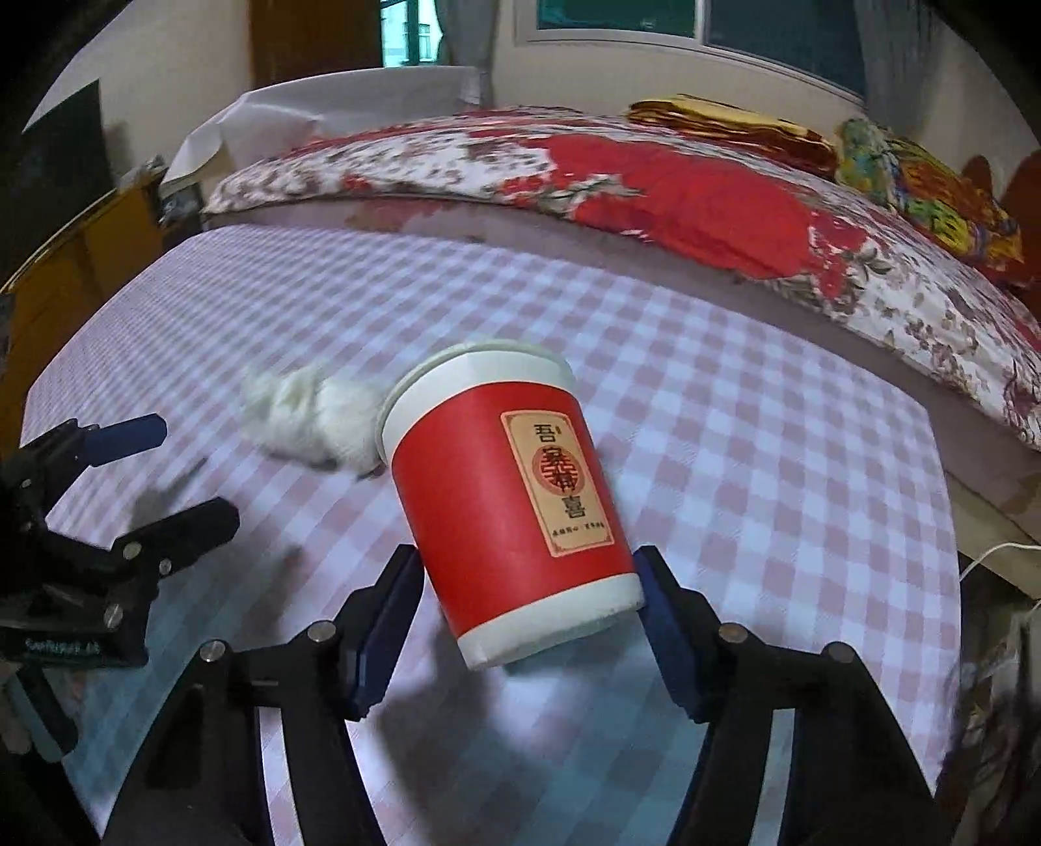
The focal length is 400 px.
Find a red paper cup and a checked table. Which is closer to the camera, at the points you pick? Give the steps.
Red paper cup: pixel (504, 494), depth ≈ 9.7 cm
Checked table: pixel (781, 455), depth ≈ 17.1 cm
Compare the depths: 9.7 < 17.1
Closer to the camera: red paper cup
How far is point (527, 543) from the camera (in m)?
0.093
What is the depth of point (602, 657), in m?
0.120
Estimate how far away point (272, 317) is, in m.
0.276
